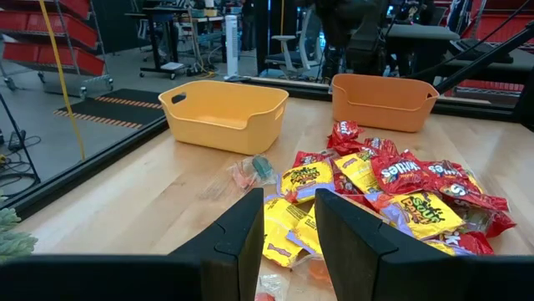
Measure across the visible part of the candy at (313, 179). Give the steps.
Real size ≈ 7.3 cm
Opposite edges: (278, 191), (332, 173)
Size in the image = √((332 − 278)² + (191 − 173)²) = 57 px
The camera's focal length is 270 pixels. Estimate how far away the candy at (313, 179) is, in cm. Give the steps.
Depth = focal length × real size ÷ size in the image = 270 × 7.3 ÷ 57 = 34.6 cm
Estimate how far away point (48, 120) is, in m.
2.725
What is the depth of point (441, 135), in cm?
53.9
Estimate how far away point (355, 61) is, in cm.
64.5
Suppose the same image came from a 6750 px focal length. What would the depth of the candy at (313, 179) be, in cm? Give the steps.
Depth = focal length × real size ÷ size in the image = 6750 × 7.3 ÷ 57 = 864.5 cm
